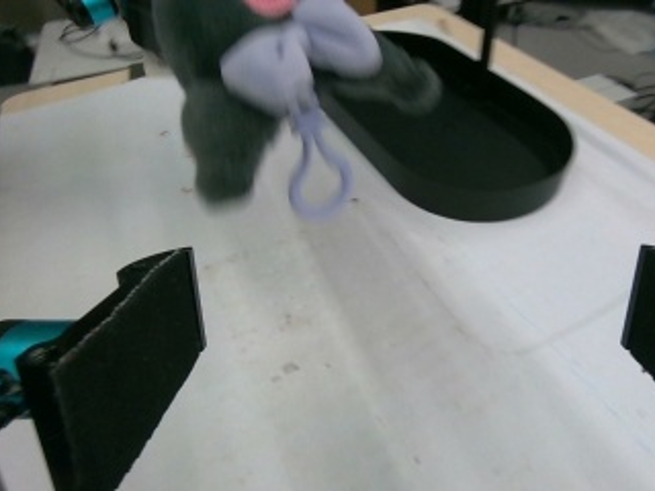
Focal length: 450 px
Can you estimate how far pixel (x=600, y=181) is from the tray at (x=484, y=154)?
Estimated: 95 mm.
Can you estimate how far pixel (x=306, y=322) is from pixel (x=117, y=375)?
Estimated: 212 mm.
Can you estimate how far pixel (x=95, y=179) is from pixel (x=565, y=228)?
Estimated: 382 mm.
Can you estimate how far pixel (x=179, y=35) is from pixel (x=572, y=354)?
Estimated: 248 mm.
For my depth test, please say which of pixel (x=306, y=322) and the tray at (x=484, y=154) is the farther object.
The tray at (x=484, y=154) is further.
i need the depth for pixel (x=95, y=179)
Depth: 395 mm.
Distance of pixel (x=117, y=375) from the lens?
About 65 mm.
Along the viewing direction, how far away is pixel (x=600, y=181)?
341 mm from the camera.
